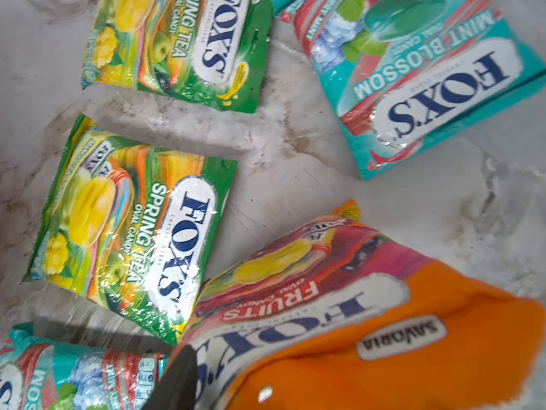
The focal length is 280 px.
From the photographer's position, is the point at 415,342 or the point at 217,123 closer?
the point at 415,342

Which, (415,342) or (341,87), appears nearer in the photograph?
(415,342)

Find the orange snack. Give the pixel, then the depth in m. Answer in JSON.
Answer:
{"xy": [361, 331], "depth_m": 0.076}

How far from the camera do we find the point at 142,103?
0.250 meters

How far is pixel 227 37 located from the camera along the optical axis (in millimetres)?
227

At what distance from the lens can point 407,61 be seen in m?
0.187

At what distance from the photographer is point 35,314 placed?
0.796ft

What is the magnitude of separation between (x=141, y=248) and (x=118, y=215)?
0.028 metres

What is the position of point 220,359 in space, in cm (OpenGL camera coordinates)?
(-1.6, -4.4, -8.7)

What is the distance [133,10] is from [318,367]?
27.0cm

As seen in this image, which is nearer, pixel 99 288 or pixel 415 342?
pixel 415 342

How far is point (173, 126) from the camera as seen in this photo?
24.3 centimetres

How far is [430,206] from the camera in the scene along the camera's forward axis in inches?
8.20

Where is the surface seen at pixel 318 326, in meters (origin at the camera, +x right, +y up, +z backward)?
(0.013, -0.032, -0.083)

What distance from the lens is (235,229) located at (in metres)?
0.225

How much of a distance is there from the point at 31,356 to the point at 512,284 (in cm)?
34.8

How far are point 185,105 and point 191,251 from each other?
0.121 m

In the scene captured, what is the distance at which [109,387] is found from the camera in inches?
7.95
